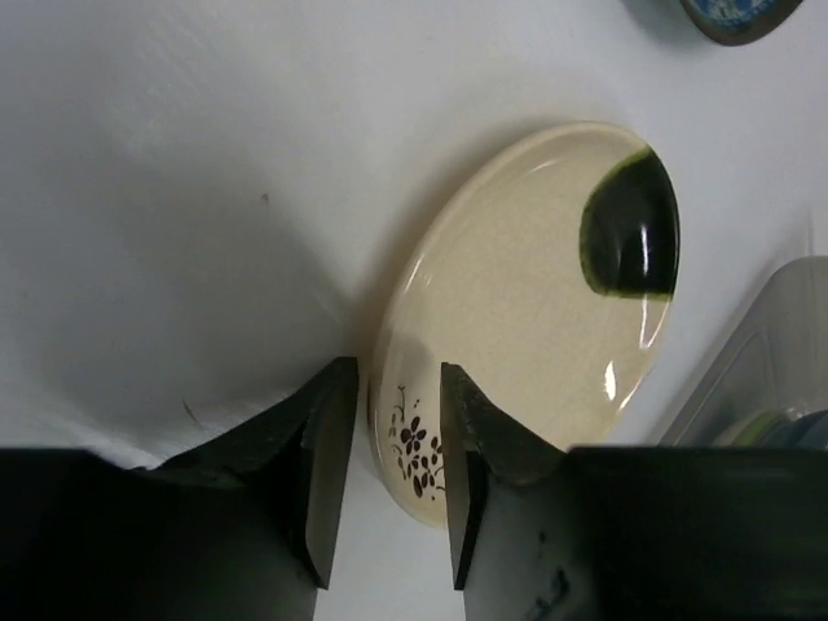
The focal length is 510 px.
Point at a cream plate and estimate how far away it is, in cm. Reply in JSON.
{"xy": [538, 283], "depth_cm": 18.8}
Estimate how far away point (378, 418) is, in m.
0.152
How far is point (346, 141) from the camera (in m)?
0.125
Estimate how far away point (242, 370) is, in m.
0.131
